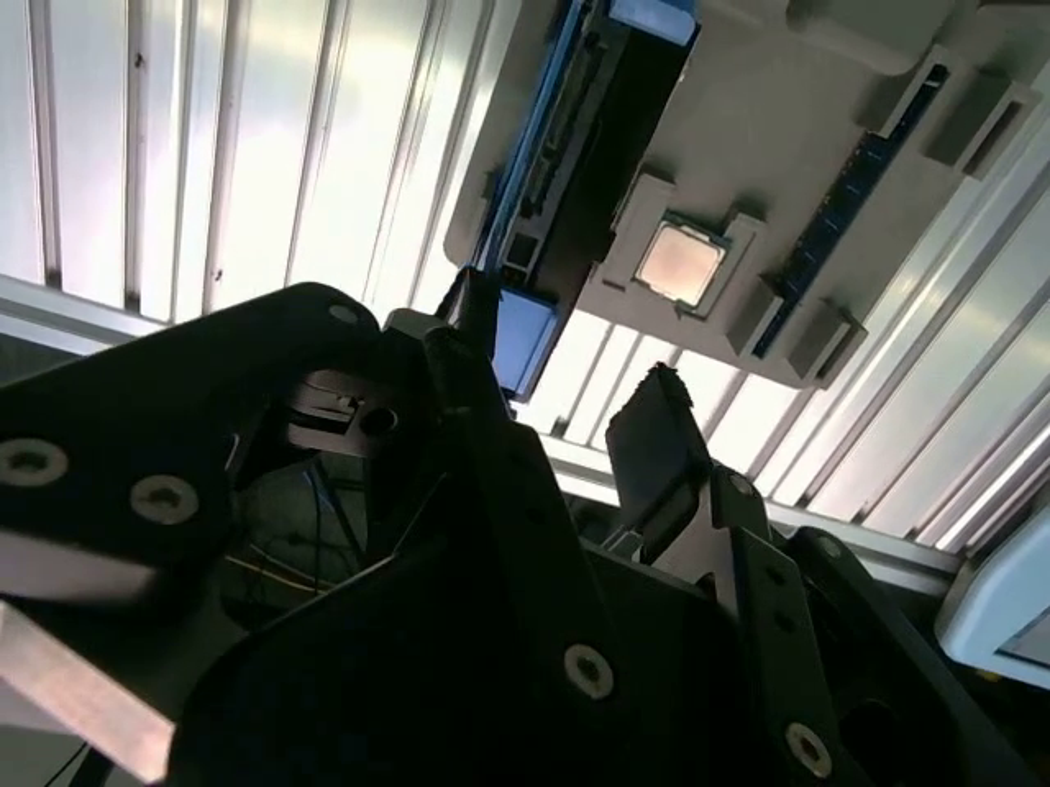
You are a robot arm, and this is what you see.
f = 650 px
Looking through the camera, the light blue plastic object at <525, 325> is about 6.4 inches away.
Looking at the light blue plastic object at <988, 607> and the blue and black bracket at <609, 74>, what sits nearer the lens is the blue and black bracket.
